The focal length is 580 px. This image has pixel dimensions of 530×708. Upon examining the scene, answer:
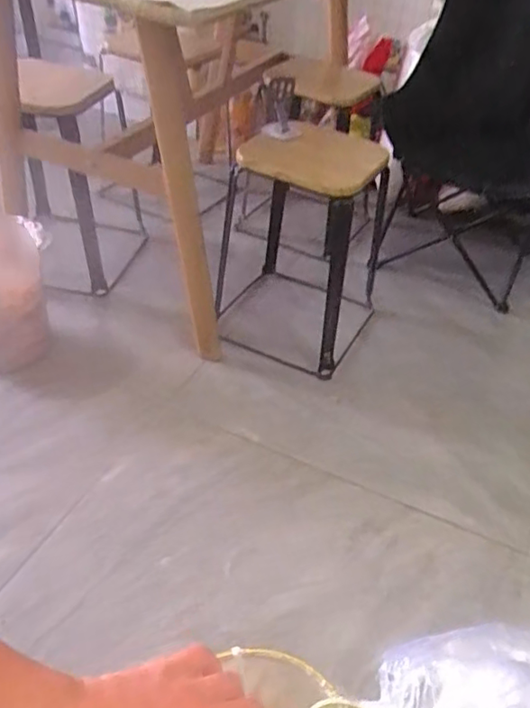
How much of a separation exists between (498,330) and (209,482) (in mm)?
925

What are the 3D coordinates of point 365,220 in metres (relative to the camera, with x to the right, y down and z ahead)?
(0.340, -0.444, 1.970)

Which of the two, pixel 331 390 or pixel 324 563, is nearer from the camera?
pixel 324 563

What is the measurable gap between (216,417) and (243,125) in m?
1.293

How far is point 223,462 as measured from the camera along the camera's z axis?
119.1cm

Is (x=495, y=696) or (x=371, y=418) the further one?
(x=371, y=418)

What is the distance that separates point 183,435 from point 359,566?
18.16 inches

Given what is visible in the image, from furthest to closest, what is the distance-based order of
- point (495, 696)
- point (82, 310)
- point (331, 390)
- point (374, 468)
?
point (82, 310) → point (331, 390) → point (374, 468) → point (495, 696)

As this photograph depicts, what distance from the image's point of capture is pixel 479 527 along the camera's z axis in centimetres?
108.5

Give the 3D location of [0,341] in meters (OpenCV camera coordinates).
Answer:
(-0.570, -0.023, 1.311)

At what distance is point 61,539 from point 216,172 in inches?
58.35

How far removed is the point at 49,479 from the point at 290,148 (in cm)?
82.7

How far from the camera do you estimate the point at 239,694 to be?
35.6cm

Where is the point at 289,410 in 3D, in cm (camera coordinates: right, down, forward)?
(5.6, 12.8, 128.7)

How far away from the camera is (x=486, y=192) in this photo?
1887mm

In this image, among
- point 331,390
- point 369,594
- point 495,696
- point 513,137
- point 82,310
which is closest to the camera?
point 495,696

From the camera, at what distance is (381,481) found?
1.156m

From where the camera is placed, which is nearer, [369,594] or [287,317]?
[369,594]

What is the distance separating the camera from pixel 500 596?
96.9 centimetres

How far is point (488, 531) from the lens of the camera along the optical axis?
1.076m

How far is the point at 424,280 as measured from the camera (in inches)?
66.73

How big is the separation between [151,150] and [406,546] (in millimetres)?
962

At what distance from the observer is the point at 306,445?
1218mm
